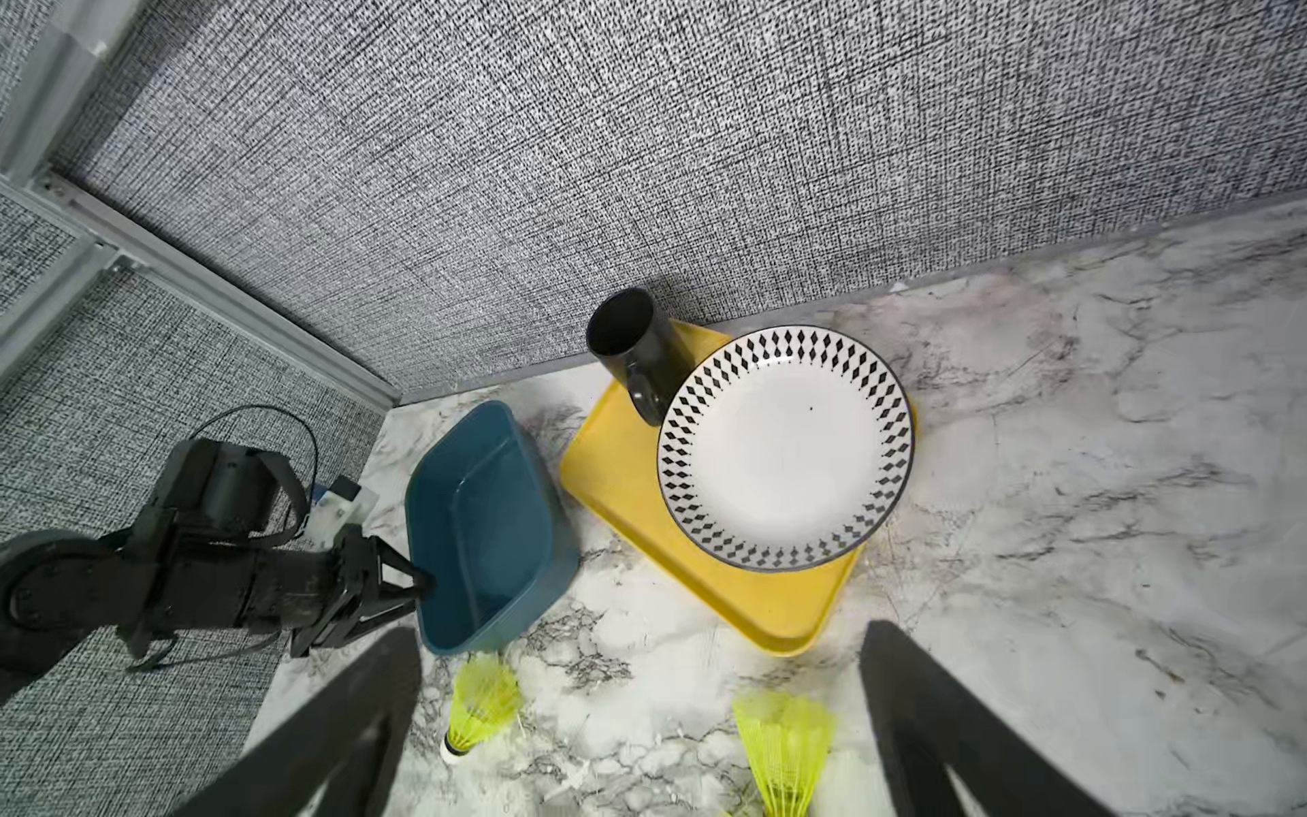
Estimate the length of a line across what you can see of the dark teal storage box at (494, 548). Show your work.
True span ≈ 25.4 cm
Edge pixels: (475, 407), (507, 645)
Span in pixels = sqrt((507 - 475)^2 + (645 - 407)^2) = 240 px
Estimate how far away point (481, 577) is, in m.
0.51
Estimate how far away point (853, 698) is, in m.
0.31
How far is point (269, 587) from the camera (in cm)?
34.2
